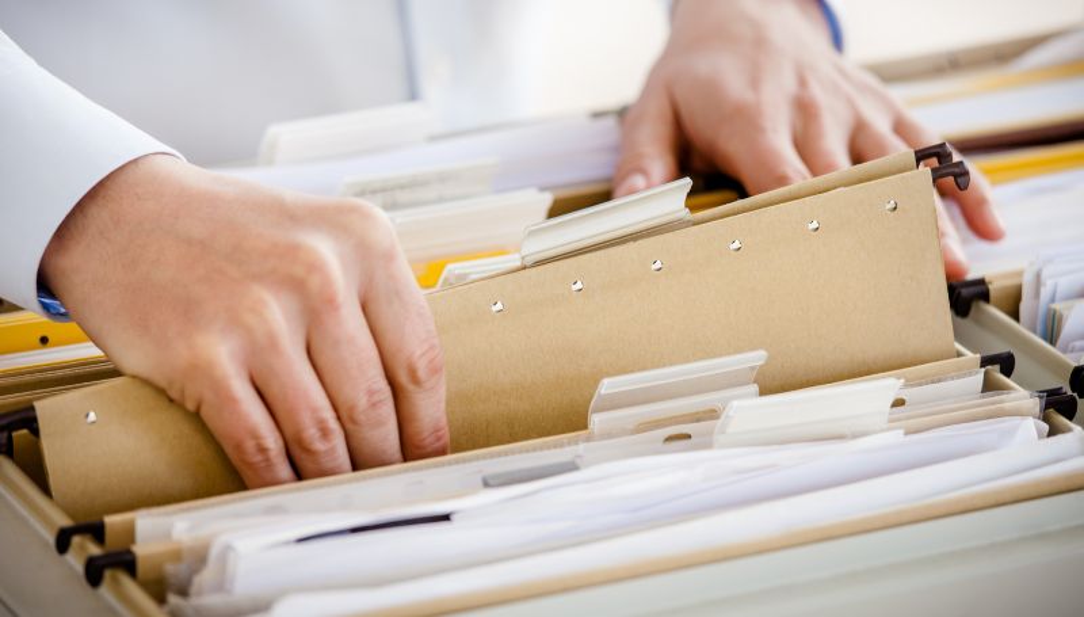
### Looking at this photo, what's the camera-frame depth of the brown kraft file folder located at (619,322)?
I'd say 60.3 centimeters.

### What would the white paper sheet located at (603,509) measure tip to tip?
27.6 centimeters end to end.

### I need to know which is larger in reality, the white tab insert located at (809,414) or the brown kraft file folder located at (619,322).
The bigger one is the brown kraft file folder.

